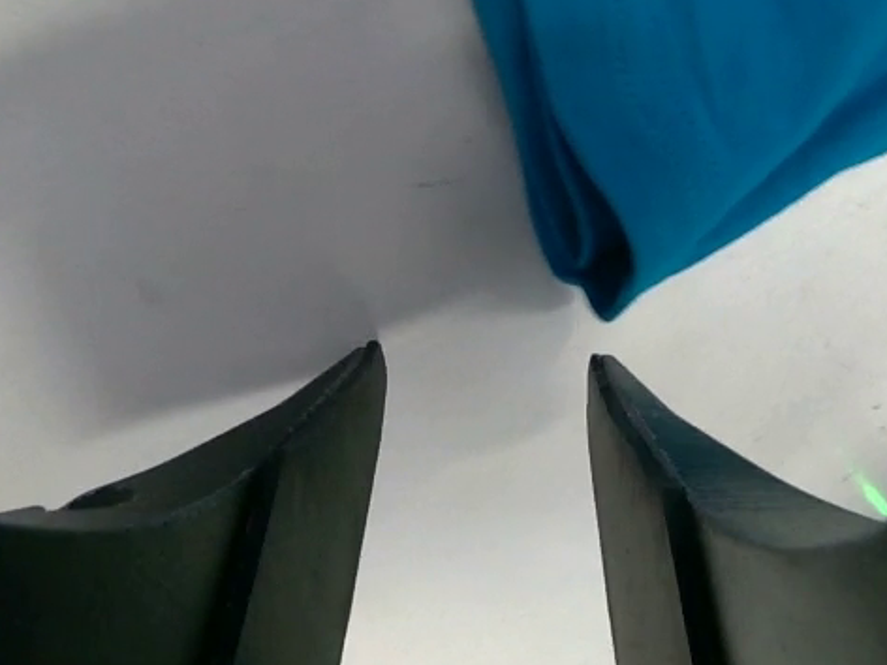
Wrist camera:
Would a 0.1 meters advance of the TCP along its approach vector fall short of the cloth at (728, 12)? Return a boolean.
False
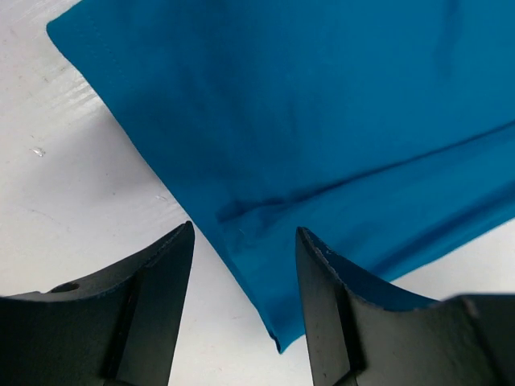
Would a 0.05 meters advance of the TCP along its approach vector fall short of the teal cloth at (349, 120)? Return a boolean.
True
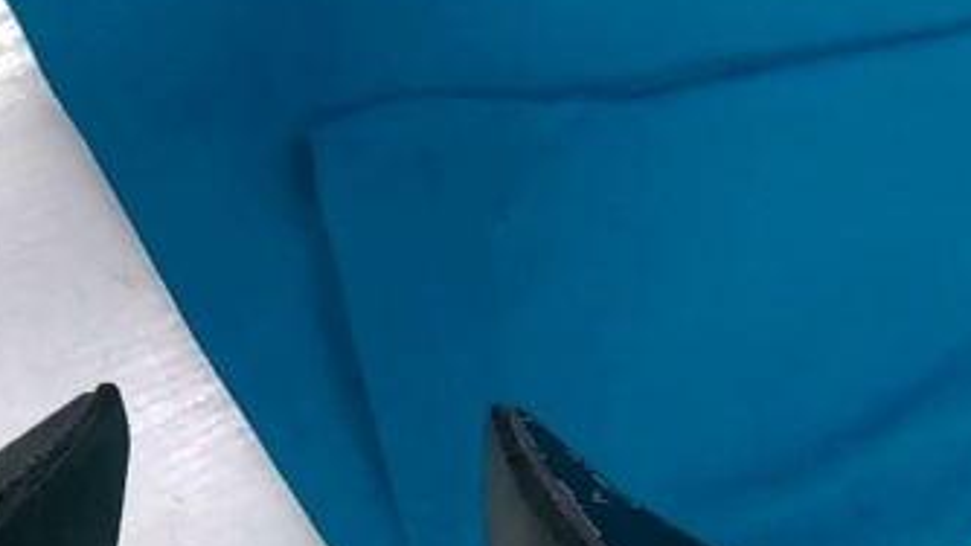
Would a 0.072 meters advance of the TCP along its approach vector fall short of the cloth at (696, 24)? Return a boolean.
True
